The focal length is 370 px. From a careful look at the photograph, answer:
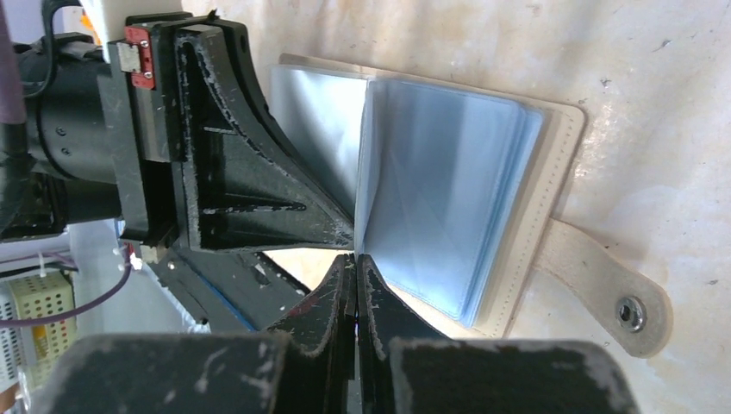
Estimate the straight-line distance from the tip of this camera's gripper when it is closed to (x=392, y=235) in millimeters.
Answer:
43

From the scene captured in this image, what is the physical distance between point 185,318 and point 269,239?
9.82 inches

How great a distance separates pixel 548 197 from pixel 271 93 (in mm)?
168

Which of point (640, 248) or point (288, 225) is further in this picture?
point (288, 225)

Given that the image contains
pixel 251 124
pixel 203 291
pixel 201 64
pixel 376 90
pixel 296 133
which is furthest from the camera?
pixel 203 291

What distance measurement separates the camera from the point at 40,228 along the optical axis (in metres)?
0.353

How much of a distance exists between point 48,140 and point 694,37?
232mm

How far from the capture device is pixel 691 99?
112mm

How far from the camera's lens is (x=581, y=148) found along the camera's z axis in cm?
13.3

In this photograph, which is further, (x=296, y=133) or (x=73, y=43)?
(x=296, y=133)

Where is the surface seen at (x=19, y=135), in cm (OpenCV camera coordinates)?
(-13.7, -2.9, 14.5)

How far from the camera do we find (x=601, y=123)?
128 mm

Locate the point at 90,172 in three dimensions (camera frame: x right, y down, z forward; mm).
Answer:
(-120, -16, 160)

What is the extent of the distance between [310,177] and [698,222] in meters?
0.148

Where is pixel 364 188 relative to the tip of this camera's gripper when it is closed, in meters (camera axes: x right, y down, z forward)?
(0.003, -0.030, 0.022)

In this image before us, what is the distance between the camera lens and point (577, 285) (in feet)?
0.460

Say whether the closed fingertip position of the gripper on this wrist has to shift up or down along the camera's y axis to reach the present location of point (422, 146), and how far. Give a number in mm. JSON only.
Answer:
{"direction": "up", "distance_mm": 49}

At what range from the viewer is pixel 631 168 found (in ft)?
0.406

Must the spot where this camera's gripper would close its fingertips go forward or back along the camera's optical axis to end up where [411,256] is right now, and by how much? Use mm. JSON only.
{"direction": "forward", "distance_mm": 35}

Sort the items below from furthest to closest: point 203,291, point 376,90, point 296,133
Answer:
1. point 203,291
2. point 296,133
3. point 376,90

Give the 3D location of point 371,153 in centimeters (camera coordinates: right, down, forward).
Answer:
(0.2, -2.6, 17.6)

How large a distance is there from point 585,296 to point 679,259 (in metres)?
0.032

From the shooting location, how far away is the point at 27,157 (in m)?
0.151

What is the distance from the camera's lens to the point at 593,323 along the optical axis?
0.454 ft

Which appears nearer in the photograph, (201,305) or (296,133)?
(296,133)

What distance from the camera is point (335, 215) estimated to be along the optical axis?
0.186 meters

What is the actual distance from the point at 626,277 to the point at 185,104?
174mm
